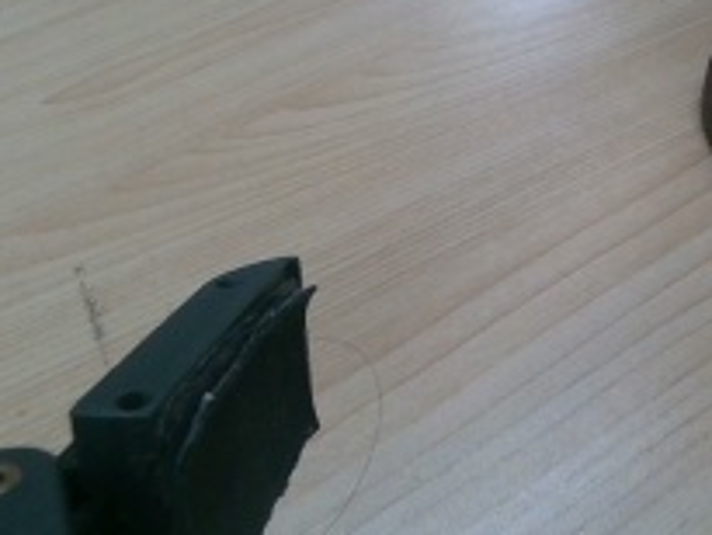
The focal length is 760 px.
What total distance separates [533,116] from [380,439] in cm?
12.2

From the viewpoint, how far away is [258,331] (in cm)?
8.6

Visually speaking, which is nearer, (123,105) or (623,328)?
(623,328)

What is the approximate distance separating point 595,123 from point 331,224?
0.094 m

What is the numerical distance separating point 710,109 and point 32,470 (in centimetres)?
22.1

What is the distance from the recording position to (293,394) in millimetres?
95

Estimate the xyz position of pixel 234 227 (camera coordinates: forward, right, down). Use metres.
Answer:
(0.247, -0.036, -0.012)

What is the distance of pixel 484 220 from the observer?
231 millimetres

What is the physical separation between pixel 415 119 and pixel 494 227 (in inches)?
2.15

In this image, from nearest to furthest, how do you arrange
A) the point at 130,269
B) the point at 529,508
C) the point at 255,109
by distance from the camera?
the point at 529,508, the point at 130,269, the point at 255,109

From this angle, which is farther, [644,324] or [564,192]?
[564,192]

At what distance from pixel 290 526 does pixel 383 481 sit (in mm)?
25

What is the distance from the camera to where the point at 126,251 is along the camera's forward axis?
249 mm

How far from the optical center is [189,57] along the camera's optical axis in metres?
0.298

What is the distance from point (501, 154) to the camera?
0.799 ft

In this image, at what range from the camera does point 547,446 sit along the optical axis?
187mm

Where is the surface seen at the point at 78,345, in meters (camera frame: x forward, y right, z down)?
(0.232, -0.076, 0.022)

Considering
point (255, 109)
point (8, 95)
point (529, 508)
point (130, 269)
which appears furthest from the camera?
point (8, 95)

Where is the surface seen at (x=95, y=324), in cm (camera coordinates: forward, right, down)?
(23.5, -7.3, 1.6)

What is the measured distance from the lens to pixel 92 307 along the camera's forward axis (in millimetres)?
239

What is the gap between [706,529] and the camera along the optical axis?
0.167m

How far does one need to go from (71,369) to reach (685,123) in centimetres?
20.2

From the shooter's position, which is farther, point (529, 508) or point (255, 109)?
point (255, 109)
